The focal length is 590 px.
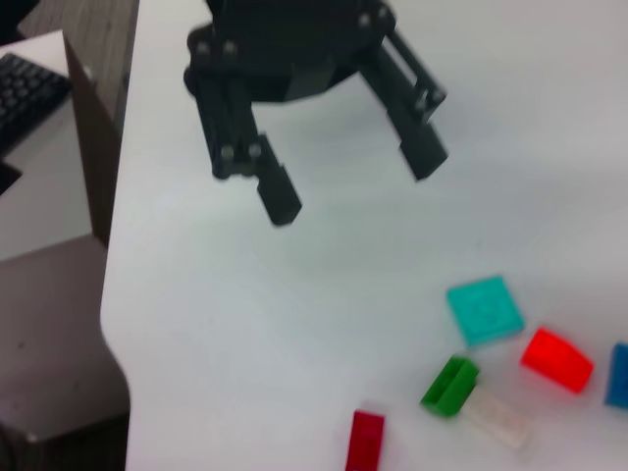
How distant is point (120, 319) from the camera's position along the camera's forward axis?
1.166ft

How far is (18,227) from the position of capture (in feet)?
2.165

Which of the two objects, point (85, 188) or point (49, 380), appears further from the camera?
point (49, 380)

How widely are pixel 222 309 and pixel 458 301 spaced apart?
136 mm

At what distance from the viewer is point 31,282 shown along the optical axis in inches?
26.86

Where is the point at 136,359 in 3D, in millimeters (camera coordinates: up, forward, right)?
(-69, 341, -104)

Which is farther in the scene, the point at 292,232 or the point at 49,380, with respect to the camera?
the point at 49,380

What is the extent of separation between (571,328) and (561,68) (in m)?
0.201

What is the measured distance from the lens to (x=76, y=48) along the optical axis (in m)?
1.623

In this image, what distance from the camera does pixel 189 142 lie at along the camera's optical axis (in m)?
0.423

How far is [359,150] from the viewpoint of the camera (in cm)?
40.4

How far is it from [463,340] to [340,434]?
8.4 centimetres

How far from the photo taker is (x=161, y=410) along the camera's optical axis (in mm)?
324

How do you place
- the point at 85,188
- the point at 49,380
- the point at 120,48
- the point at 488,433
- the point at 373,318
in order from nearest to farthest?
the point at 488,433 → the point at 373,318 → the point at 85,188 → the point at 49,380 → the point at 120,48

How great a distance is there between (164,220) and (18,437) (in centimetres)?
87.1

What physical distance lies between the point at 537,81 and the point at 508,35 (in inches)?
2.03

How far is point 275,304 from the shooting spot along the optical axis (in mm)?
350

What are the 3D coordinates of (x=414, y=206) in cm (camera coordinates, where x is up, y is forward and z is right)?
(2.1, 37.5, 6.0)

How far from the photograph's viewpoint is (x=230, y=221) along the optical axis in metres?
0.384

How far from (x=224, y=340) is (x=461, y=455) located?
142 mm

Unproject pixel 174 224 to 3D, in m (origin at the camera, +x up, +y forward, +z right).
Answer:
(0.010, 0.387, -0.095)

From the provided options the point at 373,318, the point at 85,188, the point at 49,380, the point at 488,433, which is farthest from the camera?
the point at 49,380

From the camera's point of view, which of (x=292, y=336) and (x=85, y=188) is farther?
(x=85, y=188)
